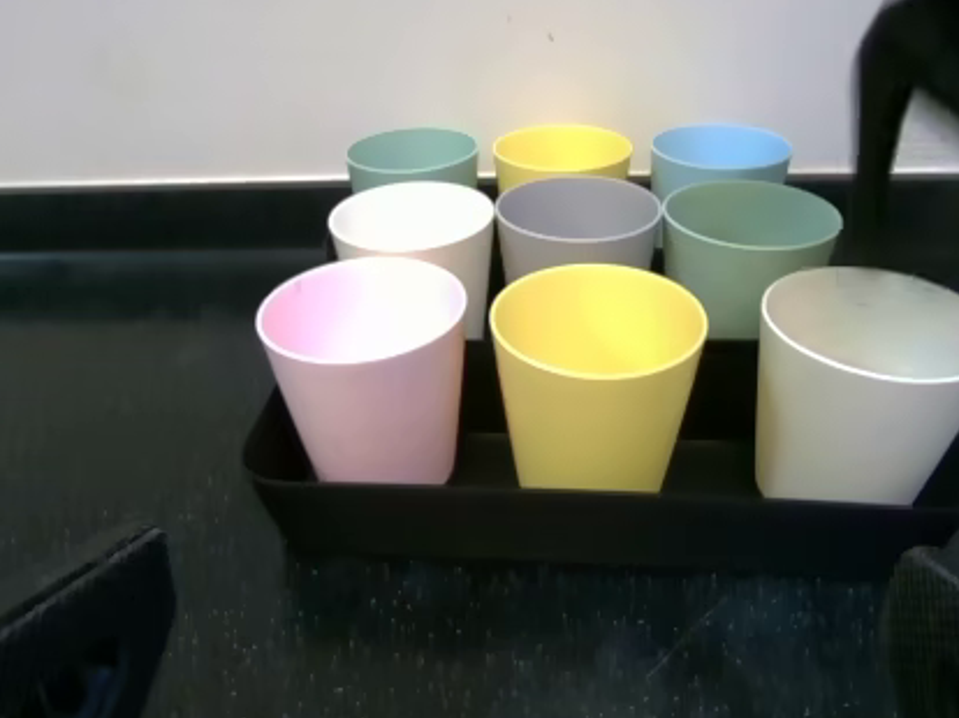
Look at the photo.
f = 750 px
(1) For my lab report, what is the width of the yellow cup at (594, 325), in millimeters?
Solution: The yellow cup at (594, 325) is roughly 64 mm across.
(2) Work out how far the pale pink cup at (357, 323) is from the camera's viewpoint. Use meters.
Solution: From the lens, the pale pink cup at (357, 323) is about 0.298 m away.
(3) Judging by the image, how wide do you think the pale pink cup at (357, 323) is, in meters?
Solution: The physical width of the pale pink cup at (357, 323) comes out to 0.066 m.
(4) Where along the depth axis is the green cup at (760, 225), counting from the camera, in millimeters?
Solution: The z-distance from the camera to the green cup at (760, 225) is 354 mm.
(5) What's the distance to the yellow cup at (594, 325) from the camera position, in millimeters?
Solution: The camera is separated from the yellow cup at (594, 325) by 301 mm.
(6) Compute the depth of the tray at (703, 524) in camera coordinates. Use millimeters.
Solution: From the lens, the tray at (703, 524) is about 261 mm away.
